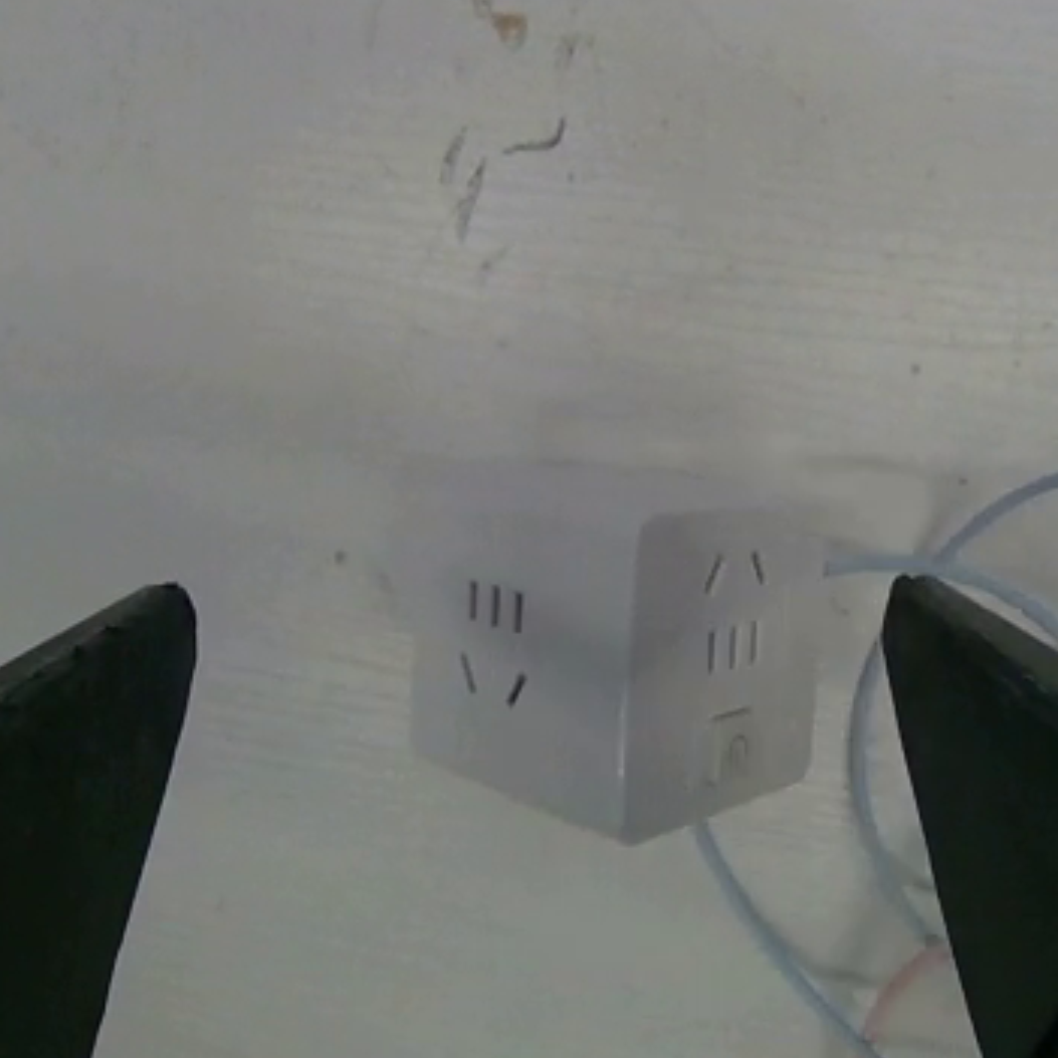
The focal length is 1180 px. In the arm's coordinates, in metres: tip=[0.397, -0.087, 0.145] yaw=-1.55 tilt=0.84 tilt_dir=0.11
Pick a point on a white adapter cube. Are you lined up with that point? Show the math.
White adapter cube: at (610, 619)
Spot straight below the gripper: (598, 530)
Offset right in the image ≈ 0.003 m
Offset up in the image ≈ -0.016 m
Image right, in the arm's axes = (cos(yaw), sin(yaw)) = (cos(-1.55), sin(-1.55)) = (0.021, -1.000)
Image up, in the arm's axes = (-sin(yaw), cos(yaw)) = (1.000, 0.021)
Move = offset right * image right + offset up * image up = 0.003 * (0.021, -1.000) + (-0.016) * (1.000, 0.021) = (-0.016, -0.003) m
Target = tip + move = (0.397, -0.087) + (-0.016, -0.003) = (0.381, -0.090) m
Distance to move = sqrt((-0.016)^2 + (-0.003)^2) = 0.016 m
Lined up (within 0.02 m)? 0.016 < 0.02, so yes
